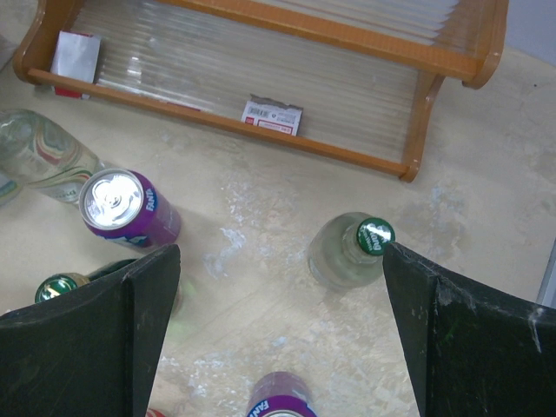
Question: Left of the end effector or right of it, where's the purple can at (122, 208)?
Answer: left

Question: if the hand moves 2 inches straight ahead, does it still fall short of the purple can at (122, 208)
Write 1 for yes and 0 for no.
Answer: 1

